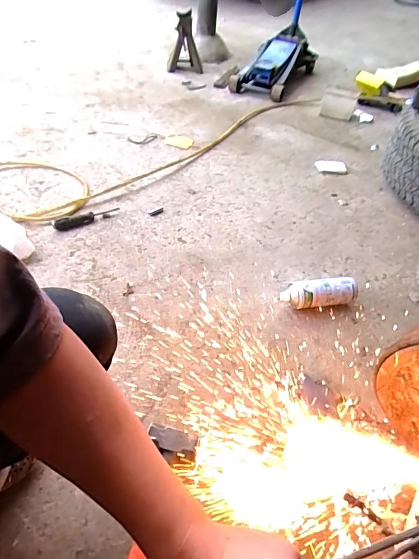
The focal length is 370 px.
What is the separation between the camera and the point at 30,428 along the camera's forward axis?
28.8 cm

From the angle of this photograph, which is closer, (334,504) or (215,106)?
(334,504)

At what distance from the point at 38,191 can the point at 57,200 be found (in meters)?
0.088

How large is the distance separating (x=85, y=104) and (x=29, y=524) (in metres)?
1.490

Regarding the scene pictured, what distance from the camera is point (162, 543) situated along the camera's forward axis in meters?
0.278

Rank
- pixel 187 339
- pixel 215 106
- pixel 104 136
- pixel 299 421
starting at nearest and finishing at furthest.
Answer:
1. pixel 299 421
2. pixel 187 339
3. pixel 104 136
4. pixel 215 106

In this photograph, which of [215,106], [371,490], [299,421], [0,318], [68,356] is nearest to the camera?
[0,318]

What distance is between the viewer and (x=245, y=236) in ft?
3.471

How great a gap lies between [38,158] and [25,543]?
113.0 cm

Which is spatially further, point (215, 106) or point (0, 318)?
point (215, 106)

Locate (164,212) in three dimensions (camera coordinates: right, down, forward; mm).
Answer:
(-138, -202, 1112)

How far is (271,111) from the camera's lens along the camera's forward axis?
155.5cm

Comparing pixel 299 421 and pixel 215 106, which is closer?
pixel 299 421

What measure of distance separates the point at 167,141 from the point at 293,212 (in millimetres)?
571

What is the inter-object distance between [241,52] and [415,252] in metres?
1.587

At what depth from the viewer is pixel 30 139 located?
1360 millimetres

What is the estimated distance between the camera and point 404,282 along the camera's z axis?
980 mm

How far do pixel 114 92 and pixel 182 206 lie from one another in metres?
0.833

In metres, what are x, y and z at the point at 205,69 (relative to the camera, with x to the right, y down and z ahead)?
(-0.019, -0.992, 1.744)

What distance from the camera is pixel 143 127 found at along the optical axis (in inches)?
56.20

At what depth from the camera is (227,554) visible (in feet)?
0.924

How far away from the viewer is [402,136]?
3.681 ft

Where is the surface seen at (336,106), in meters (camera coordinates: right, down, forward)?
(0.509, -0.693, 1.479)
